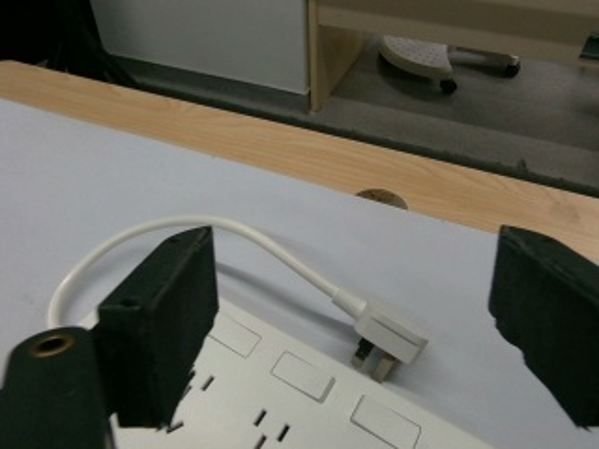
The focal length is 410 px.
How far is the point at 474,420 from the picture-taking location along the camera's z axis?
20.4 cm

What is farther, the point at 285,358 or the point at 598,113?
the point at 598,113

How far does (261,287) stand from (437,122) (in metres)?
1.454

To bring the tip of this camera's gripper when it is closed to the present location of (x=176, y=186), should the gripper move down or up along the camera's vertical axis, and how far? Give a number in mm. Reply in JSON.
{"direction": "up", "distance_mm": 38}

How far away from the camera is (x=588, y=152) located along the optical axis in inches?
54.72

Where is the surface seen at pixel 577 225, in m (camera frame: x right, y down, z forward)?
(0.230, 0.001, 0.323)

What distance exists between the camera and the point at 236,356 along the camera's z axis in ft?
0.679

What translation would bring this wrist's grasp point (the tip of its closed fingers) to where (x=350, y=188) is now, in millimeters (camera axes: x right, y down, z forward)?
(32, -39, 252)

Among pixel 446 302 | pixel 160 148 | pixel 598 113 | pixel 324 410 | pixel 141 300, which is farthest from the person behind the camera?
pixel 598 113

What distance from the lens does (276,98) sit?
5.136 feet

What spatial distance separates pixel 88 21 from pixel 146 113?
3.662 feet

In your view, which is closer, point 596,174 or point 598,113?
point 596,174

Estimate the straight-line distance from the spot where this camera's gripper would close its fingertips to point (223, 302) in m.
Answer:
0.136

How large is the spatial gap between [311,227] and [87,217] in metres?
0.171

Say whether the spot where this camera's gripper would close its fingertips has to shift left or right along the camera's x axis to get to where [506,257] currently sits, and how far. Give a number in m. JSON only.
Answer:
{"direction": "right", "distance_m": 0.033}

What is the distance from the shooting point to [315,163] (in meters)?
0.387

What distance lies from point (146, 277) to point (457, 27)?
4.432 ft

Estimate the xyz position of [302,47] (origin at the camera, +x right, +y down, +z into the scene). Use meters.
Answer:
(0.011, -0.603, 1.383)

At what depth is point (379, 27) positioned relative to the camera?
126.5 centimetres

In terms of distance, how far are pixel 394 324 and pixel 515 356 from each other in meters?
0.084

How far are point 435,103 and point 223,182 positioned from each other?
1502 millimetres

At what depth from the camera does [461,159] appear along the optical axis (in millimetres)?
1380

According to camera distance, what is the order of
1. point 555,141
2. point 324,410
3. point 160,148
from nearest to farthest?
point 324,410
point 160,148
point 555,141

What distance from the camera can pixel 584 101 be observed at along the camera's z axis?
1.621 meters

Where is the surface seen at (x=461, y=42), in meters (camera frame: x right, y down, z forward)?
(0.492, -0.555, 1.207)

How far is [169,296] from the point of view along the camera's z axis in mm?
73

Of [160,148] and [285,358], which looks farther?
[160,148]
